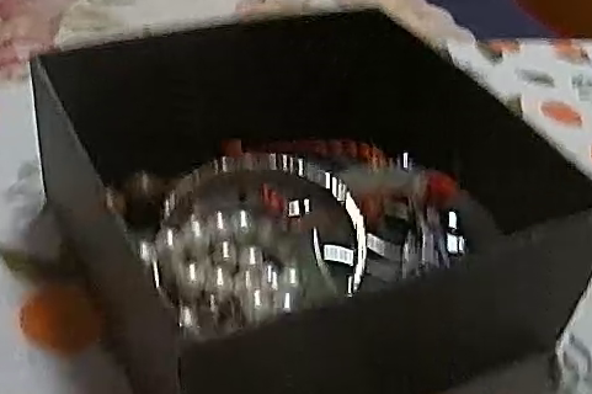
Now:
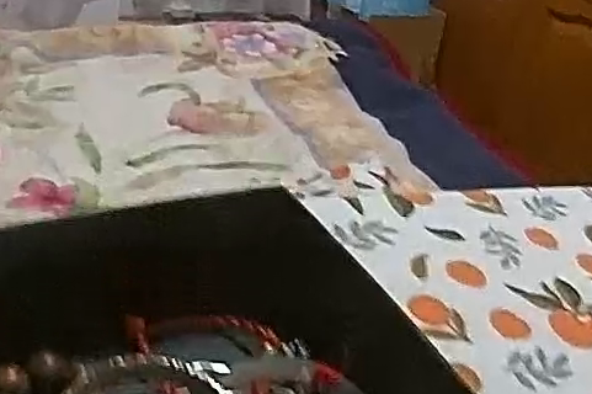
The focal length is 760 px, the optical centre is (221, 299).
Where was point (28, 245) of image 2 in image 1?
[124, 65]
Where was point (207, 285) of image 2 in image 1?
[305, 109]
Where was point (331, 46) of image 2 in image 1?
out of view
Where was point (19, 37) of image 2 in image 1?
out of view
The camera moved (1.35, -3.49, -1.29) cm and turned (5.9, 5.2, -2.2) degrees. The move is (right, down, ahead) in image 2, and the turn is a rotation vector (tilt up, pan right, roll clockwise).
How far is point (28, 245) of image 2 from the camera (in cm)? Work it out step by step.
Same point in image 1: (124, 65)
Lens distortion: too large to triangulate
Depth ~ 24.6 cm
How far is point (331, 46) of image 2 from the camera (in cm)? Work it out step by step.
Same point in image 1: out of view, so can't triangulate
Depth ~ 141.9 cm
